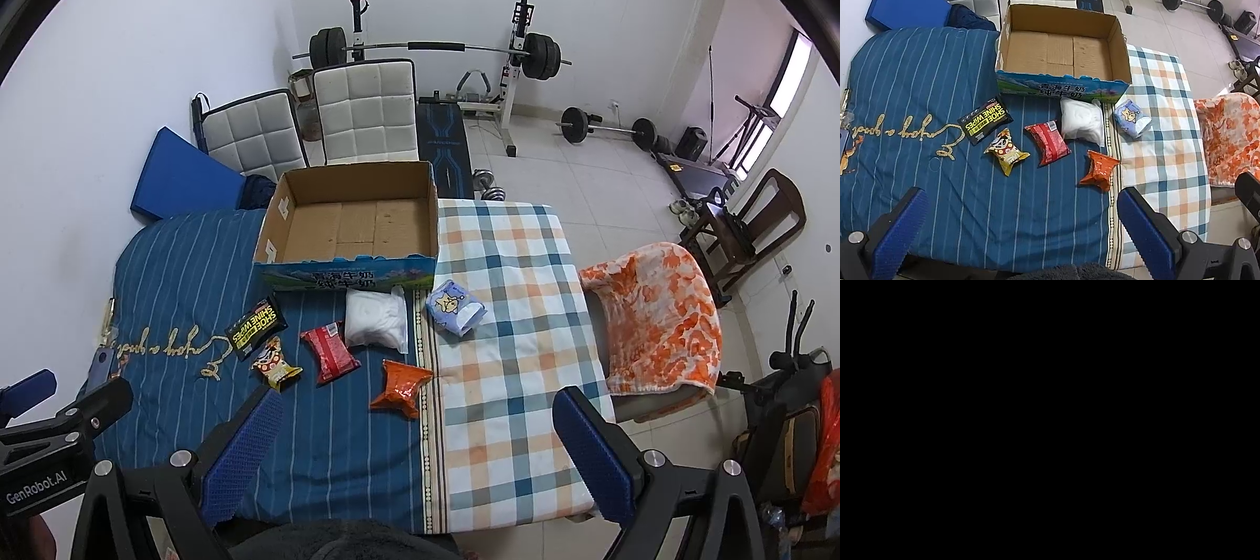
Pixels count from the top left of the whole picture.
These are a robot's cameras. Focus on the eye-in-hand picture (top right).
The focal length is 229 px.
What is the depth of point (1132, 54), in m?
0.682
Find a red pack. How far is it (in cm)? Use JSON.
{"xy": [1048, 143], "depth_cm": 53.5}
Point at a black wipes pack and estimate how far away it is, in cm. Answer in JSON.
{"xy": [985, 121], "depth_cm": 57.7}
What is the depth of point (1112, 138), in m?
0.570
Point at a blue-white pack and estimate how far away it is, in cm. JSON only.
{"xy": [1133, 118], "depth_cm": 55.4}
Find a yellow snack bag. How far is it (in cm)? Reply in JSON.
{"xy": [1006, 152], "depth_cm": 51.5}
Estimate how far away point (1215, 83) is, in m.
1.547
